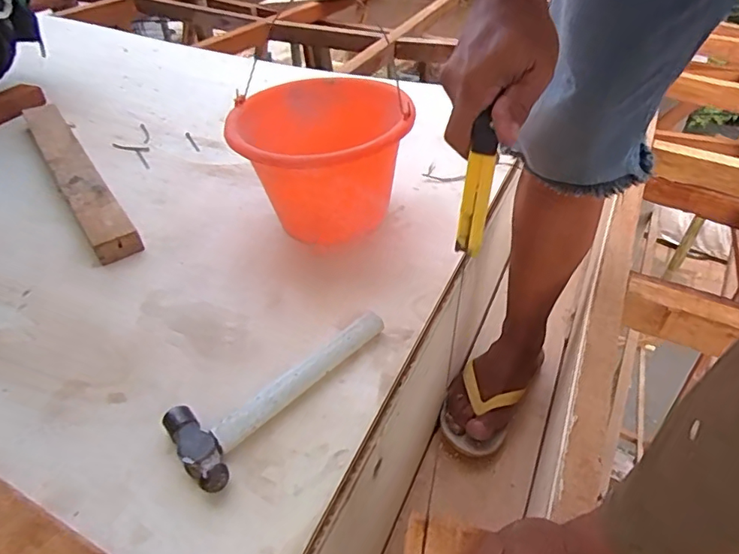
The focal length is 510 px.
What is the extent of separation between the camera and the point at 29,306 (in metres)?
0.67

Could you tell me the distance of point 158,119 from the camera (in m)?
1.06

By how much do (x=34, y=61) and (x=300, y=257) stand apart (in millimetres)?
902

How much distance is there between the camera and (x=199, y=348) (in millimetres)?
587

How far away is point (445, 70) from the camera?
0.35 meters

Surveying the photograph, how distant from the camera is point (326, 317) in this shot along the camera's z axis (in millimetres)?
603

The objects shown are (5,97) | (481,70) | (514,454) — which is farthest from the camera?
(5,97)

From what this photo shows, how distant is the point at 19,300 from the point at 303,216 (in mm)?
364

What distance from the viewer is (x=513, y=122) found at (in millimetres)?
327

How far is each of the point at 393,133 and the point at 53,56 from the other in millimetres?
1011

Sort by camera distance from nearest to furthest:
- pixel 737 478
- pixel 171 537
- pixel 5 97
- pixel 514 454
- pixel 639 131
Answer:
pixel 737 478, pixel 171 537, pixel 639 131, pixel 514 454, pixel 5 97

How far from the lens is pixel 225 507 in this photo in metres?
0.45

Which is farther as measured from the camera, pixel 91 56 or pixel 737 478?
pixel 91 56

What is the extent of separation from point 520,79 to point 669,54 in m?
0.24

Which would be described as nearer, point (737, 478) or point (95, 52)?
point (737, 478)

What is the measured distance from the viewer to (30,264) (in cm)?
71.8

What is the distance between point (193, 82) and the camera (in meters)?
1.20

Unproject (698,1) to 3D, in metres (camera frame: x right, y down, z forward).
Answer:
(0.296, -0.249, 0.430)

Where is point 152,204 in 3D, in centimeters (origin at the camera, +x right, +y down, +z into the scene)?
(-32.8, -11.2, 79.5)

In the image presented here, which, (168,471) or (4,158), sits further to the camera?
(4,158)

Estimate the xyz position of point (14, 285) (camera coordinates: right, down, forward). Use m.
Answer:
(-0.451, 0.009, 0.687)

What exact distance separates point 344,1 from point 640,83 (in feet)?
6.15

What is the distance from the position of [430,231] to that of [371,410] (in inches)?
11.53
